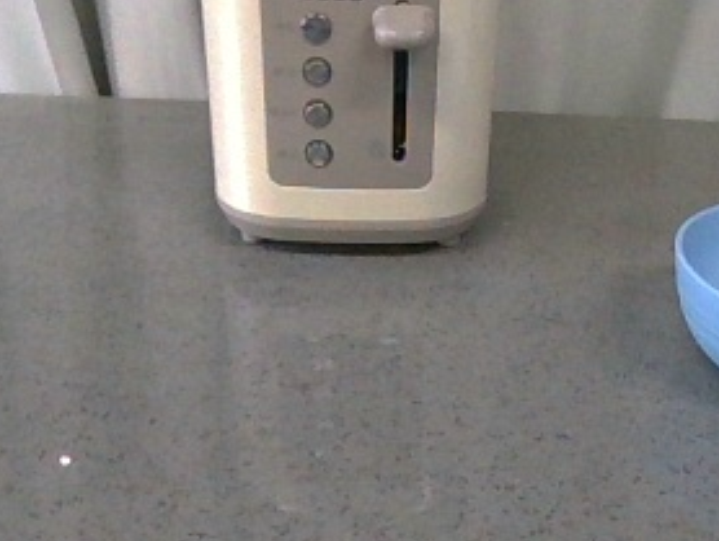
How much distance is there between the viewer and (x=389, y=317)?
20.51 inches

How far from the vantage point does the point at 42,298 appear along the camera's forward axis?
21.26 inches

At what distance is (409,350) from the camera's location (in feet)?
1.61

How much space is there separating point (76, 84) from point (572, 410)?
0.53 m

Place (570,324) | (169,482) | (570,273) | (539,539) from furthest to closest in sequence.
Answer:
(570,273), (570,324), (169,482), (539,539)

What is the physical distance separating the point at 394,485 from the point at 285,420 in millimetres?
65

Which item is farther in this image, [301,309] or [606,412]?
[301,309]

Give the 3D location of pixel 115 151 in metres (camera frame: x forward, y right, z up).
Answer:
(0.734, -0.166, 0.079)

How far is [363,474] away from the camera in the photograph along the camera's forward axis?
15.99 inches

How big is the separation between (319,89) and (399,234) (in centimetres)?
8.7

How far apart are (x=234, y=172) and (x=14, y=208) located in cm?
16.9

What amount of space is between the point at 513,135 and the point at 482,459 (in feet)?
1.33

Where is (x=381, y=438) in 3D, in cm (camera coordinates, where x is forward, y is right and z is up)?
(42.8, 0.9, -7.1)

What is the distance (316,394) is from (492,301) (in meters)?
0.12

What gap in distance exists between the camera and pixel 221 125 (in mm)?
555

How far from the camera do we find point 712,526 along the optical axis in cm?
37.3

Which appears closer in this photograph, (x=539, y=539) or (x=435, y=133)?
(x=539, y=539)

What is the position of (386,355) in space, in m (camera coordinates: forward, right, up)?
(0.487, 0.013, -0.041)

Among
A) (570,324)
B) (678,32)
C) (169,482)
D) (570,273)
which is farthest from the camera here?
(678,32)

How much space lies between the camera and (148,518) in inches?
15.10

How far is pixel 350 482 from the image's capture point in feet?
1.32

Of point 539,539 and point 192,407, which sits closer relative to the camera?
point 539,539

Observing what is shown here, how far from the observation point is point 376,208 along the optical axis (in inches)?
21.63
